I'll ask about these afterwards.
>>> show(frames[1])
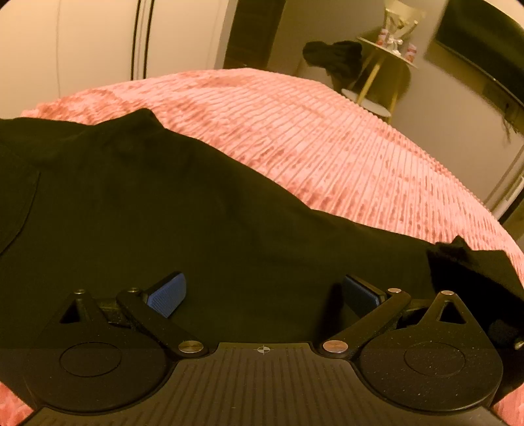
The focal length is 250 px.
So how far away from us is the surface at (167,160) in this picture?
18.7 centimeters
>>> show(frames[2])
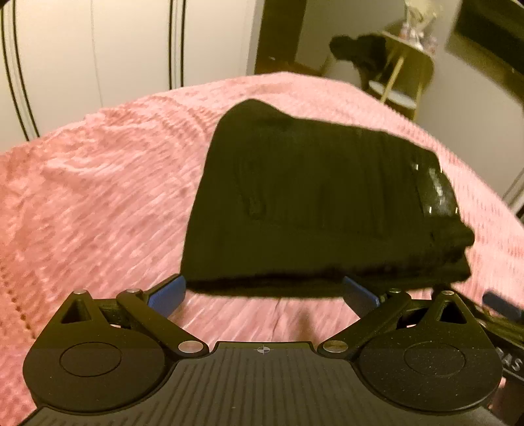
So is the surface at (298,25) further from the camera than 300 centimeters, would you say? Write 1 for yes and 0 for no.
0
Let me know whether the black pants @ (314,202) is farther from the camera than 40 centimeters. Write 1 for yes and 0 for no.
0
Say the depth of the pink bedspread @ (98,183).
26.0 centimeters
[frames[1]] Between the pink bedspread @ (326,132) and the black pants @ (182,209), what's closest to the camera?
the black pants
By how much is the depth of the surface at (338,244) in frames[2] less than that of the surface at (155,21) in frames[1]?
54.3 centimeters
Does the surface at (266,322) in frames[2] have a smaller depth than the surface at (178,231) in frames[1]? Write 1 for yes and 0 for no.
0
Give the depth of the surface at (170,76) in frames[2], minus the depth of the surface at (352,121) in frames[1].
60.3 centimeters
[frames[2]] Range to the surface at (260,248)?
20.3 centimeters
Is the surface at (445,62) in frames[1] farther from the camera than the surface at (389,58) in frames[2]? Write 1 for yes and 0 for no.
0
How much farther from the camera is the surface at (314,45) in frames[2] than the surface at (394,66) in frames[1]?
67.5 centimeters
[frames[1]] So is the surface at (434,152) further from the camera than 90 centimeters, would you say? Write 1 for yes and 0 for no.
1
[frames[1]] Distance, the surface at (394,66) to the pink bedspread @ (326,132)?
155.5 centimeters
